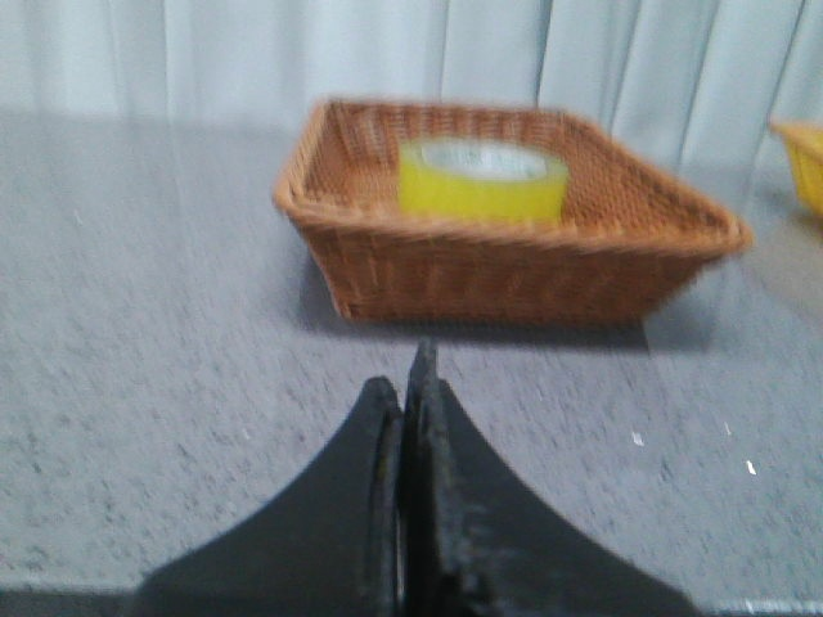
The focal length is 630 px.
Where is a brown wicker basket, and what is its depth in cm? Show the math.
Position in the image: (635, 234)
Edges: (280, 207), (745, 225)
Apparent size = √((745 - 280)² + (225 - 207)²) = 465 px
Physical size ≈ 23.1 cm
Distance from the camera = focal length · physical size / apparent size = 630 · 23.1 / 465 = 31.3 cm
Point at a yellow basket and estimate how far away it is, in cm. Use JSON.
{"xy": [804, 163], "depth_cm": 58.1}
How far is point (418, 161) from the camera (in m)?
0.396
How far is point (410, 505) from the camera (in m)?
0.098
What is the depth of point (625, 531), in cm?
21.6
